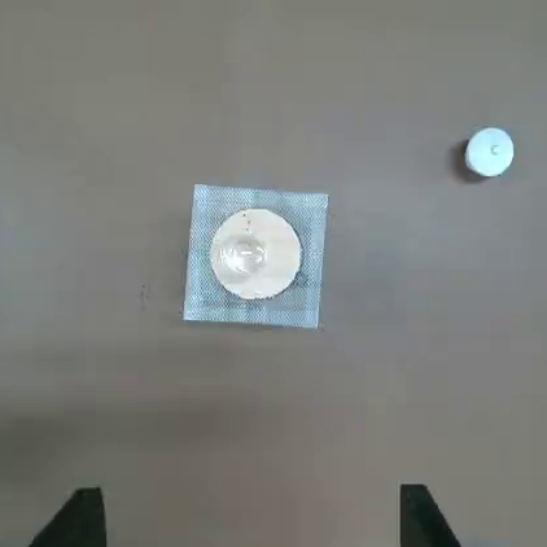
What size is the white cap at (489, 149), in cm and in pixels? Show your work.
True span ≈ 5.3 cm
Endpoints: (489, 127), (489, 176)
Apparent span = 176 - 127 = 49 px
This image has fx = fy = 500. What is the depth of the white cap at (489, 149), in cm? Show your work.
Distance = focal length · true span / apparent span = 500 · 5.3 / 49 = 54.1 cm
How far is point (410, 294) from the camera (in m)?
0.595
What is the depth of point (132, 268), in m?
0.594
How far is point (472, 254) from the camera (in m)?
0.591
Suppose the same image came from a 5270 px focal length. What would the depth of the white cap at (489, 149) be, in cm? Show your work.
Distance = focal length · true span / apparent span = 5270 · 5.3 / 49 = 570.0 cm
